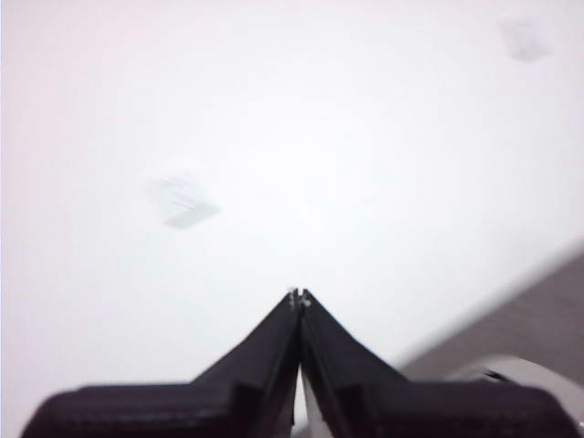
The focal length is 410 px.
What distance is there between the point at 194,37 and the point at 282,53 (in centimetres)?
15.6

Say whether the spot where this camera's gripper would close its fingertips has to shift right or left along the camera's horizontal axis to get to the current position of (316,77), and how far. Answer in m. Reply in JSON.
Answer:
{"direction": "right", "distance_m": 0.032}

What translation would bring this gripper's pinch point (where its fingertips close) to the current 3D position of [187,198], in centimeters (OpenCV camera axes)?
(-20.0, -6.5, 61.1)

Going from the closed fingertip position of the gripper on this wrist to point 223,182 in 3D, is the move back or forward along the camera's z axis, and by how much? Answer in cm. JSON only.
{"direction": "forward", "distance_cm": 62.5}

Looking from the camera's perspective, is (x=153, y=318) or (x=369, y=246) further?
(x=369, y=246)

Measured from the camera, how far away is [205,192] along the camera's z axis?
2.465 feet

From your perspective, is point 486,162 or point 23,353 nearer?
point 23,353

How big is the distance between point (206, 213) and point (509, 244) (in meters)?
0.655

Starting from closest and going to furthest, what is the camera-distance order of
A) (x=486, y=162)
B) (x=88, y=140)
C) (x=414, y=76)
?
(x=88, y=140) < (x=414, y=76) < (x=486, y=162)

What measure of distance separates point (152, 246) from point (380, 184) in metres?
0.452

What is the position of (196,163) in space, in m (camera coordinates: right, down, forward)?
(-0.183, -0.100, 0.742)

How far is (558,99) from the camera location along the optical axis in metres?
0.903

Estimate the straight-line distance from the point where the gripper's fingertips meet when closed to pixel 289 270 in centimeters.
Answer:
68.2

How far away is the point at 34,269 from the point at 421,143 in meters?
0.744

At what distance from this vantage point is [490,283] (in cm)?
91.3

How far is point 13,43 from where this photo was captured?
0.657 metres

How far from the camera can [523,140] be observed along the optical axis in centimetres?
89.7

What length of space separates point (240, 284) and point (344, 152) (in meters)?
0.324

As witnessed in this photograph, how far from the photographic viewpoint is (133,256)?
73.0 centimetres

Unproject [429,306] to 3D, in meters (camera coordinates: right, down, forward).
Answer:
(0.278, 0.186, 0.888)

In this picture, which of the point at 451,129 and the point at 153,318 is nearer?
the point at 153,318

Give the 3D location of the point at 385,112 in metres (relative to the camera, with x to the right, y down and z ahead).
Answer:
(0.171, -0.211, 0.820)

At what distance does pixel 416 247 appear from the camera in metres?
0.868

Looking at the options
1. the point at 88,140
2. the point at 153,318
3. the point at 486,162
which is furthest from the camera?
the point at 486,162

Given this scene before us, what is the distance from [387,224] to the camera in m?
0.848

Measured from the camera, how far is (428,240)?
0.872 meters

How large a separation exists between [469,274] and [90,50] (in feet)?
2.764
